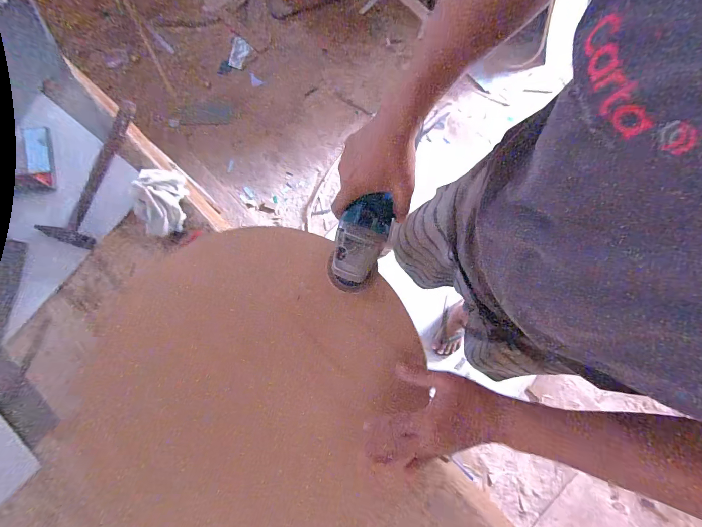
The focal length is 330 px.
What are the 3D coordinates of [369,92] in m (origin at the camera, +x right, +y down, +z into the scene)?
(0.085, -0.794, 1.521)

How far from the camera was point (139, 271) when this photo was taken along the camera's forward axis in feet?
1.890

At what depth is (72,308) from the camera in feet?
1.858

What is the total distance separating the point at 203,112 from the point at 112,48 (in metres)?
0.408

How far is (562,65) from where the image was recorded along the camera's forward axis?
142.1 centimetres

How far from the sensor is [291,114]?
5.084ft

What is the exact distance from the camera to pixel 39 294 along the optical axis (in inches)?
22.01

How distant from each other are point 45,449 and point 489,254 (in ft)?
2.512

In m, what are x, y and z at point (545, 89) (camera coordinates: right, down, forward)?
(0.866, -0.774, 1.453)

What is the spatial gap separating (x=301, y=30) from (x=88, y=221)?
1382 mm

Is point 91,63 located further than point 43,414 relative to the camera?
Yes

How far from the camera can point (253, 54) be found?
60.21 inches

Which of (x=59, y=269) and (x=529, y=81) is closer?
(x=59, y=269)

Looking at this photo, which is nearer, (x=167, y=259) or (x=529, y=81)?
(x=167, y=259)

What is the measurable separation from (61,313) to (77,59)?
51.10 inches

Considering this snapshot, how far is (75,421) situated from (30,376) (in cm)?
10.8

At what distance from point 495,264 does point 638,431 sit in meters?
0.238

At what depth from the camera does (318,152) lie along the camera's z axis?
4.887 feet

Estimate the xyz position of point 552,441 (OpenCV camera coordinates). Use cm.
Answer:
(21.9, 19.4, 35.5)

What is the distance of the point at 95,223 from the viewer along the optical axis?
0.575 metres

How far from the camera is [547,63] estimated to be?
1.427m
